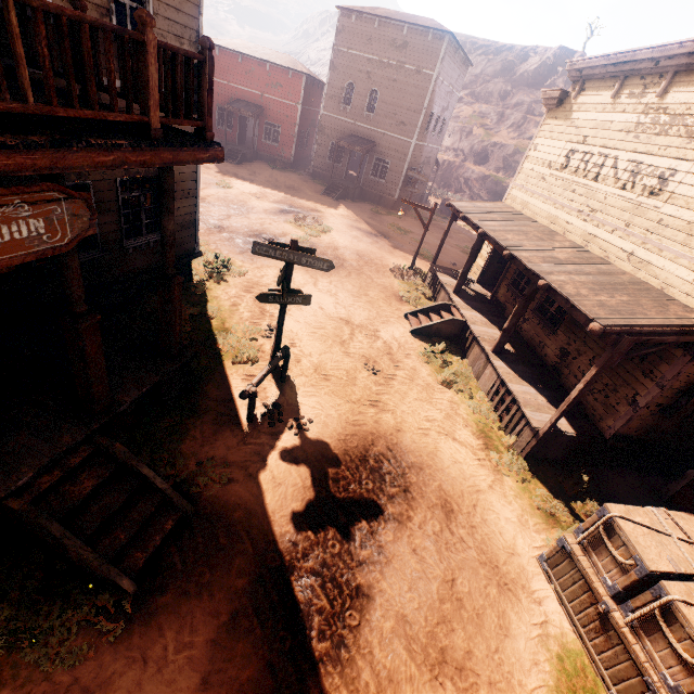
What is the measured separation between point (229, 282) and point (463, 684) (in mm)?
11317

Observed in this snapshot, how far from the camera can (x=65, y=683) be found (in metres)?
3.75

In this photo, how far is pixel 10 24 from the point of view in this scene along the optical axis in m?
2.58

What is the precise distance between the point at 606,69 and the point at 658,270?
683 centimetres

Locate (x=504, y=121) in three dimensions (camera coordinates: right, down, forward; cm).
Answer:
(2164, -3086, 4759)

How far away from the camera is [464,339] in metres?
11.9

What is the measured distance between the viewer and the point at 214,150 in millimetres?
4891

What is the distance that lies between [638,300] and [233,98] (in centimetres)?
3168

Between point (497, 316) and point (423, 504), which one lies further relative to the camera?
point (497, 316)

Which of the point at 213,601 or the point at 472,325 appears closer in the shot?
the point at 213,601

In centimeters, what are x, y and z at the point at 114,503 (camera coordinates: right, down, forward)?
(-327, 220, 488)

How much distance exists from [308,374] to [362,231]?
1466 centimetres

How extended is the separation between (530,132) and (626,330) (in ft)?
170

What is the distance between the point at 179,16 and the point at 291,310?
7235 mm

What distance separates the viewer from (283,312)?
782 centimetres

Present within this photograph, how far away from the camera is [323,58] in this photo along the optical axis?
231ft

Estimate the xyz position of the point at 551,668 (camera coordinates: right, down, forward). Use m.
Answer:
(2.95, 4.65, 5.02)

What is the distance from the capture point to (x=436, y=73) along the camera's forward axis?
22953mm

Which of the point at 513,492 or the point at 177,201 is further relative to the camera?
the point at 177,201

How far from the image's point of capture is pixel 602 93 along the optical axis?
10.4 meters

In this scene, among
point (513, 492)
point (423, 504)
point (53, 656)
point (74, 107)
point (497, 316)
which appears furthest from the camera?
point (497, 316)

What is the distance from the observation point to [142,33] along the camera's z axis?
3.50 meters

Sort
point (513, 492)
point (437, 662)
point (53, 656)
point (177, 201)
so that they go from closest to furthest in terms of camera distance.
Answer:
point (53, 656) < point (437, 662) < point (513, 492) < point (177, 201)
